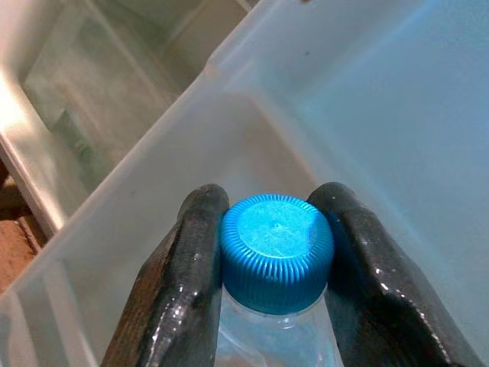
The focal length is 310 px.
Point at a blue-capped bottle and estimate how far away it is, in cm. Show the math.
Position in the image: (277, 248)
Edges: (223, 280), (326, 280)
Apparent size = 326 - 223 = 103 px
Physical size ≈ 2.5 cm
Depth = focal length · physical size / apparent size = 310 · 2.5 / 103 = 7.5 cm
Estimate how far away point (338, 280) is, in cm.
7.3
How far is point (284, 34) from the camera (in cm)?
17.0
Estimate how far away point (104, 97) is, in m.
0.509
